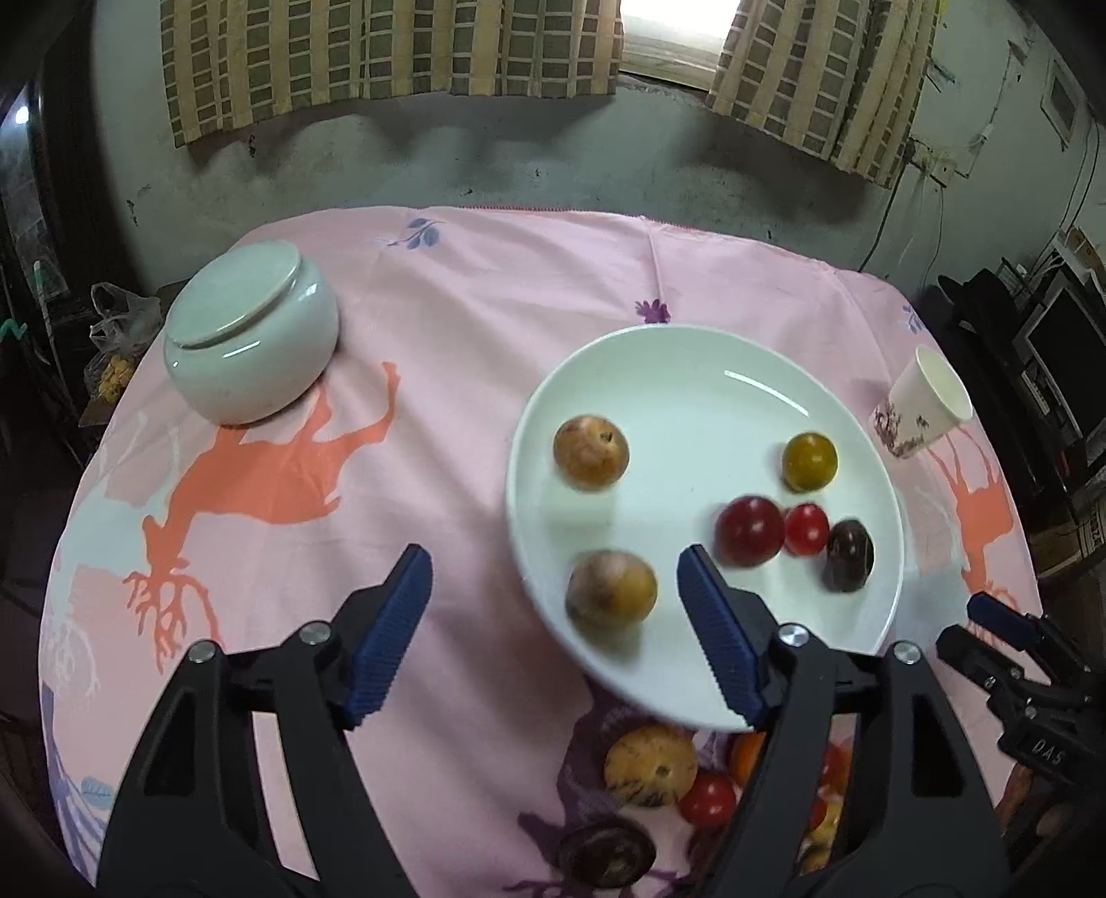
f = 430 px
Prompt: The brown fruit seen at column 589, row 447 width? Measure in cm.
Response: 4.0 cm

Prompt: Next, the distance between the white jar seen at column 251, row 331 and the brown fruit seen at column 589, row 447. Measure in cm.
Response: 20.8 cm

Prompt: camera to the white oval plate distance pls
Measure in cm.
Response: 27.6 cm

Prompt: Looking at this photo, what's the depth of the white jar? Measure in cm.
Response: 19.9 cm

